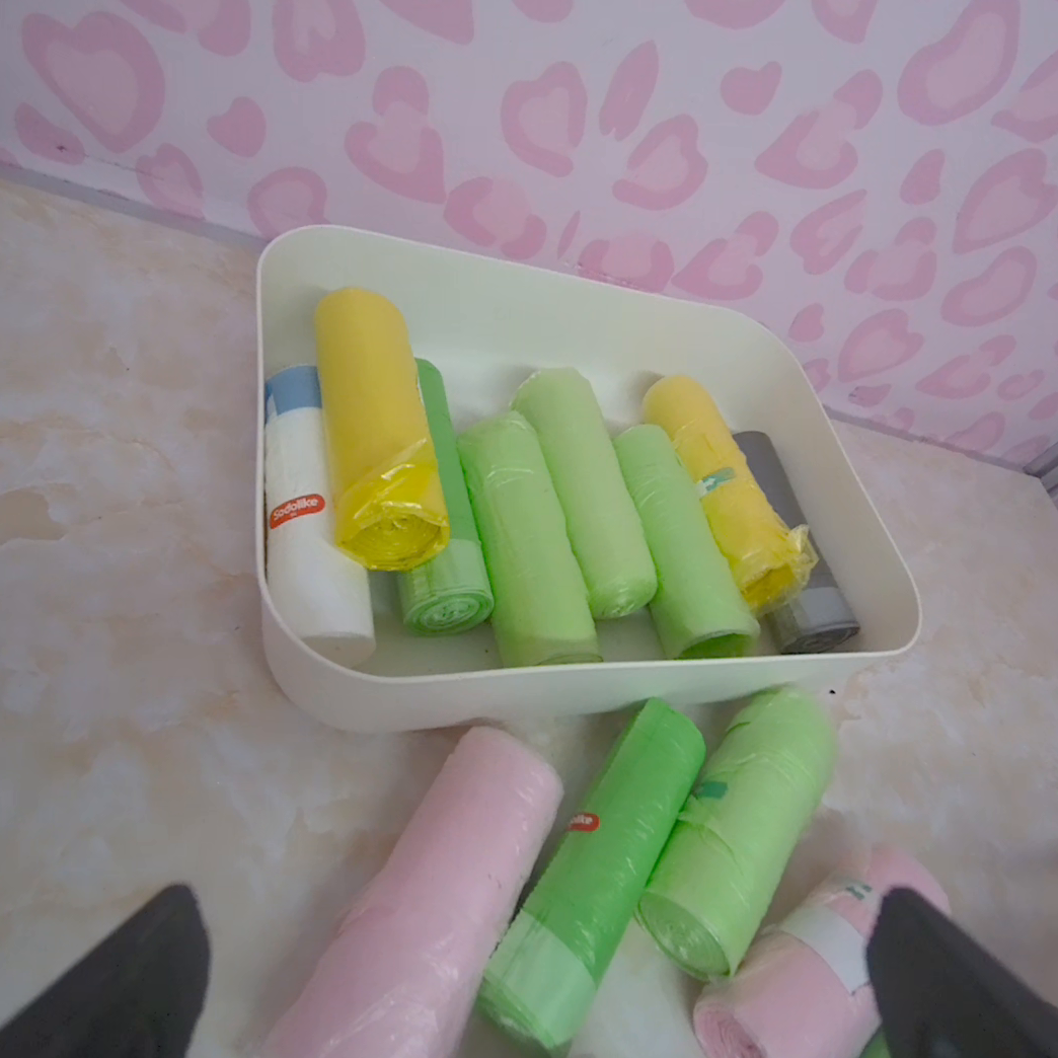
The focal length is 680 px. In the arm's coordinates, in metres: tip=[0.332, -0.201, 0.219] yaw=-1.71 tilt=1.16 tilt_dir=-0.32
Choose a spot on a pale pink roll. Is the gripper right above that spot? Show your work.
Pale pink roll: pixel (365, 1039)
Going straight down, the gripper lands at: (337, 1022)
Gap right in the image ≈ 0.010 m
Gap up in the image ≈ -0.004 m
Image right, in the arm's axes = (cos(yaw), sin(yaw)) = (cos(-1.71), sin(-1.71)) = (-0.139, -0.990)
Image up, in the arm's axes = (-sin(yaw), cos(yaw)) = (0.990, -0.139)
Move = gap right × image right + gap up × image up = 0.010 × (-0.139, -0.990) + (-0.004) × (0.990, -0.139) = (-0.005, -0.009) m
Target = tip + move = (0.332, -0.201) + (-0.005, -0.009) = (0.327, -0.210) m
Distance to move = √((-0.005)² + (-0.009)²) = 0.010 m
Lined up (within 0.02 m)? 0.010 < 0.02, so yes
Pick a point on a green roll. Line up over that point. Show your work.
Green roll: pixel (568, 929)
Going straight down, the gripper lands at: (337, 1022)
Gap right in the image ≈ 0.084 m
Gap up in the image ≈ 0.030 m
Image right, in the arm's axes = (cos(yaw), sin(yaw)) = (cos(-1.71), sin(-1.71)) = (-0.139, -0.990)
Image up, in the arm's axes = (-sin(yaw), cos(yaw)) = (0.990, -0.139)
Move = gap right × image right + gap up × image up = 0.084 × (-0.139, -0.990) + 0.030 × (0.990, -0.139) = (0.018, -0.087) m
Target = tip + move = (0.332, -0.201) + (0.018, -0.087) = (0.350, -0.288) m
Distance to move = √(0.018² + (-0.087)²) = 0.089 m
Already lined up (within 0.02 m)? 0.089 ≥ 0.02, so no
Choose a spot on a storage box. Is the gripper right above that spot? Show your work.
Storage box: pixel (500, 321)
Going straight down, the gripper lands at: (337, 1022)
Gap right in the image ≈ 0.043 m
Gap up in the image ≈ 0.356 m
Image right, in the arm's axes = (cos(yaw), sin(yaw)) = (cos(-1.71), sin(-1.71)) = (-0.139, -0.990)
Image up, in the arm's axes = (-sin(yaw), cos(yaw)) = (0.990, -0.139)
Move = gap right × image right + gap up × image up = 0.043 × (-0.139, -0.990) + 0.356 × (0.990, -0.139) = (0.346, -0.092) m
Target = tip + move = (0.332, -0.201) + (0.346, -0.092) = (0.678, -0.293) m
Distance to move = √(0.346² + (-0.092)²) = 0.358 m
Lined up (within 0.02 m)? 0.358 ≥ 0.02, so no
